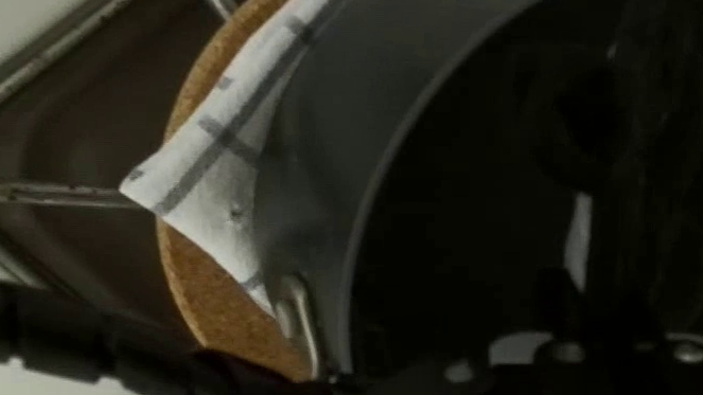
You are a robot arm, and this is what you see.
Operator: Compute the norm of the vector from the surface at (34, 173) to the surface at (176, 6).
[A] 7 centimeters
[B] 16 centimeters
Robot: [A]
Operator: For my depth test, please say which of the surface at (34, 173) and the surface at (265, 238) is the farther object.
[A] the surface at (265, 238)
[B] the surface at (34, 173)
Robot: [B]
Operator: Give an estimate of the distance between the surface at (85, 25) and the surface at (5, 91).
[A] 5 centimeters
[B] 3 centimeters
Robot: [B]
